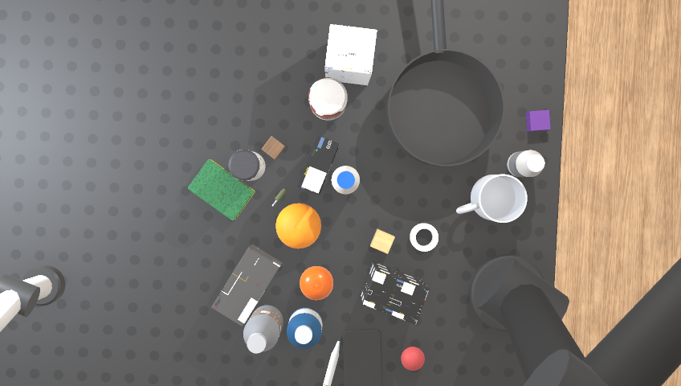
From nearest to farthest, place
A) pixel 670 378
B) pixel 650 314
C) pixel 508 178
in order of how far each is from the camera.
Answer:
pixel 650 314 → pixel 508 178 → pixel 670 378

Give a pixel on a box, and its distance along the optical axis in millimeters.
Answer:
(394, 293), 1542 millimeters

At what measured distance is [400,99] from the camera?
1682mm

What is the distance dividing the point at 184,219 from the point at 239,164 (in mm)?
202

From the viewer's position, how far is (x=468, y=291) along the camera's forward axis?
1.69 meters

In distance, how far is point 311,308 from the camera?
168.9 centimetres

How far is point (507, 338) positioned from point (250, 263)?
0.49 metres

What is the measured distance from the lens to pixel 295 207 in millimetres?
1629

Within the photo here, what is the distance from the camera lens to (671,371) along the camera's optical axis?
3.427 ft

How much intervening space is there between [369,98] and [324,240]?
0.896 ft

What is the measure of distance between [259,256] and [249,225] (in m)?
0.10

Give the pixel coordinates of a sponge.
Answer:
[221,190]

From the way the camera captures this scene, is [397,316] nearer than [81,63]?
Yes

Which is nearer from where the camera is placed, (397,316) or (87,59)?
(397,316)

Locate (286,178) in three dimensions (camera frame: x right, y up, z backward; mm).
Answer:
(-99, 27, -1687)

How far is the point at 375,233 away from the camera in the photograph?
168.0 centimetres

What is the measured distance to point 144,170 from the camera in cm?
168.5

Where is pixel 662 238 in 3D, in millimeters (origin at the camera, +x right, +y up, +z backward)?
(836, -118, -2388)

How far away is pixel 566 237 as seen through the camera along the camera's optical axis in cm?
238.6
